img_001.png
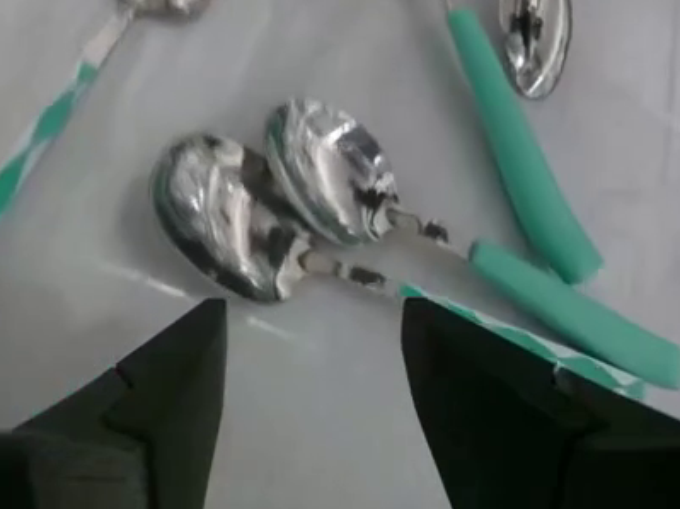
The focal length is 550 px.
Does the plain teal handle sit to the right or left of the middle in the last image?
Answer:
right
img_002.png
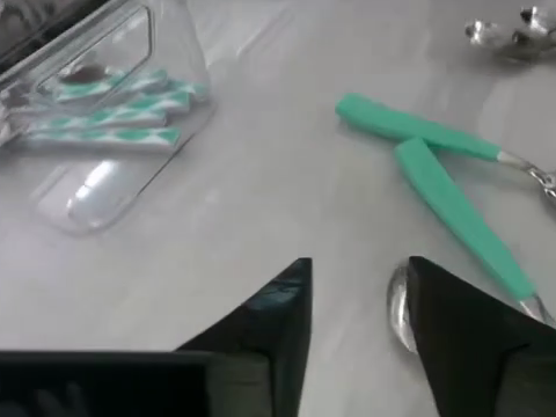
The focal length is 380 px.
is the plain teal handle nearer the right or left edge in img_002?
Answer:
right
